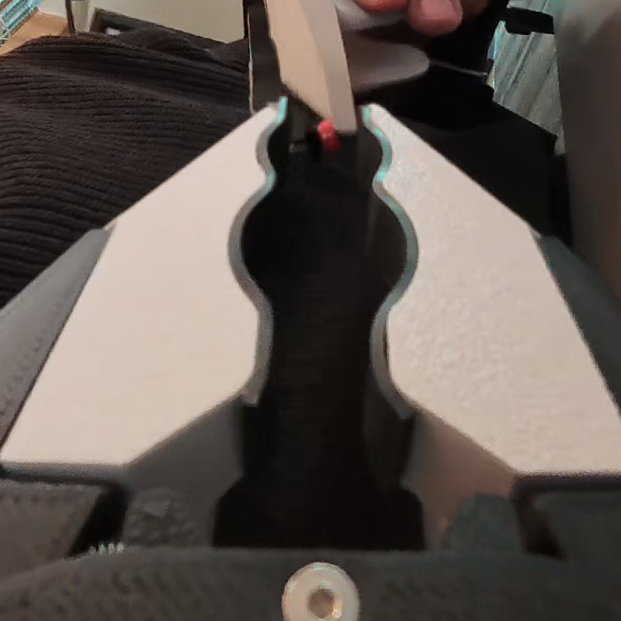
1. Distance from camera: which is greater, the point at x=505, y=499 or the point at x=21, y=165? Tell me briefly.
Probably the point at x=21, y=165.
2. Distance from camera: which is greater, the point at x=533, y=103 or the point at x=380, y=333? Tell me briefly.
Probably the point at x=533, y=103.
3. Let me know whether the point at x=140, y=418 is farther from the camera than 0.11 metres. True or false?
False.
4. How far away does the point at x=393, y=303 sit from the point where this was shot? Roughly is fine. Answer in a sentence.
I'd estimate 0.09 metres.
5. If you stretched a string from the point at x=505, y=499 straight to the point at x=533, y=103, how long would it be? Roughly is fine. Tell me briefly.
Close to 0.33 metres.
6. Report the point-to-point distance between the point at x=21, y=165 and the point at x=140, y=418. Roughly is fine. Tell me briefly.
Best guess: 0.24 metres.
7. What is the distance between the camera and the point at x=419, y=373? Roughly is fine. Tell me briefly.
Close to 0.08 metres.
